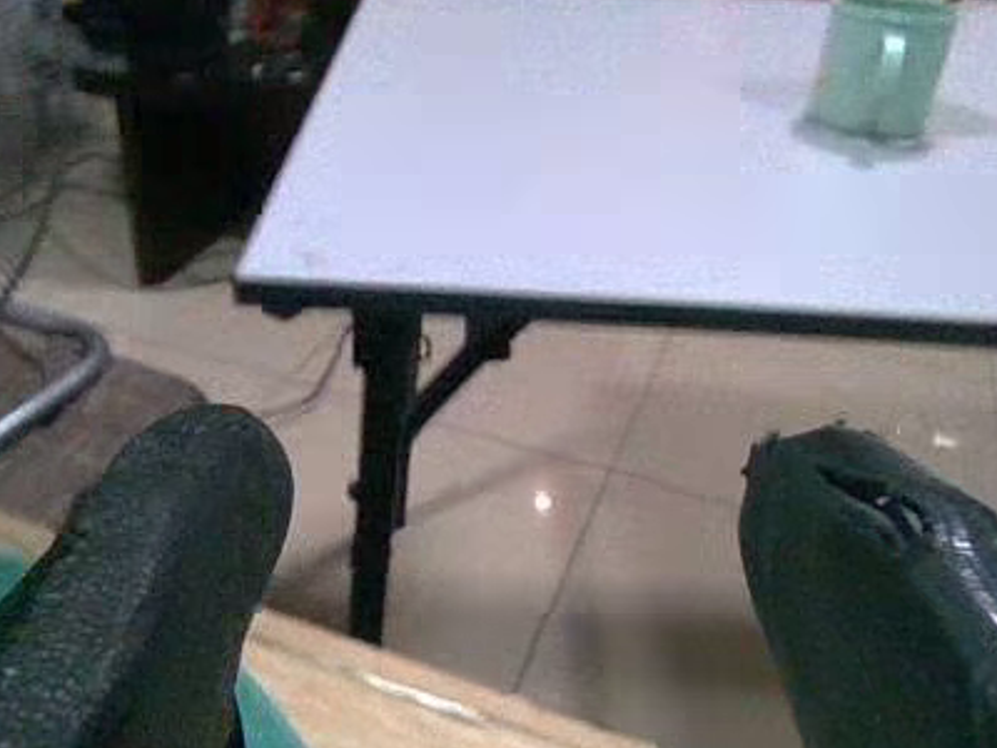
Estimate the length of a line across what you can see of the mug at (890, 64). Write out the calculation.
Physical span ≈ 7.6 cm
Edge pixels: (826, 48), (941, 78)
Span in pixels = sqrt((941 - 826)^2 + (78 - 48)^2) = 119 px
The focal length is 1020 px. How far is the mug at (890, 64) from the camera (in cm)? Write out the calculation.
Distance from the camera = focal length * physical span / span in pixels = 1020 * 7.6 / 119 = 65.1 cm
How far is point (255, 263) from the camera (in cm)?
50.2
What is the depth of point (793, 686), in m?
0.090
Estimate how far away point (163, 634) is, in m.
0.067
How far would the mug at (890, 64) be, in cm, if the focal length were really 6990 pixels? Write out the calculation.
Distance from the camera = focal length * physical span / span in pixels = 6990 * 7.6 / 119 = 446.4 cm
